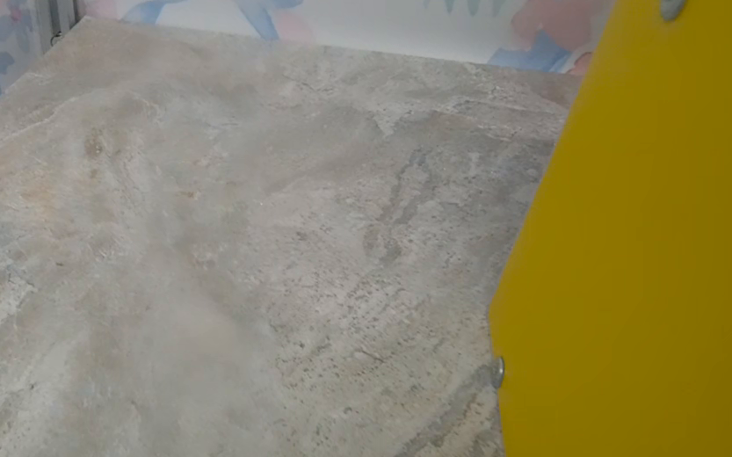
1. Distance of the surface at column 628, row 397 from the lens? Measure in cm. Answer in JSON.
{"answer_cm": 16}
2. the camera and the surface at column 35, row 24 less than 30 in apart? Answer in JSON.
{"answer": true}
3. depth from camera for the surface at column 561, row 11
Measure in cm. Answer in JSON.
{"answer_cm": 48}
